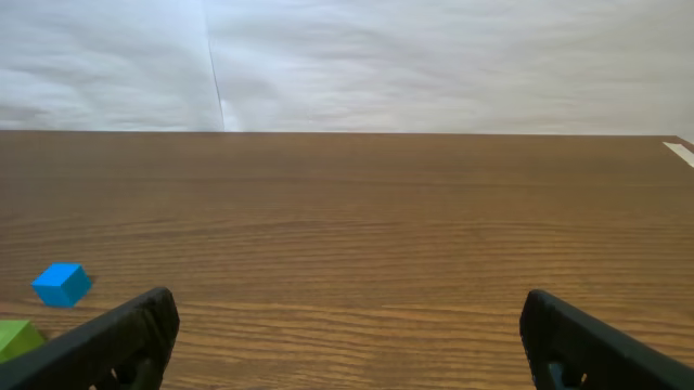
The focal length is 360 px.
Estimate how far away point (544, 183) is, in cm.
49.3
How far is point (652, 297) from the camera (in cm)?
32.2
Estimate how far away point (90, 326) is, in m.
0.073
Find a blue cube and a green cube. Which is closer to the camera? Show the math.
Blue cube: pixel (61, 286), depth ≈ 29.9 cm
Green cube: pixel (20, 336), depth ≈ 25.9 cm
Comparison: 25.9 < 29.9
Closer to the camera: green cube
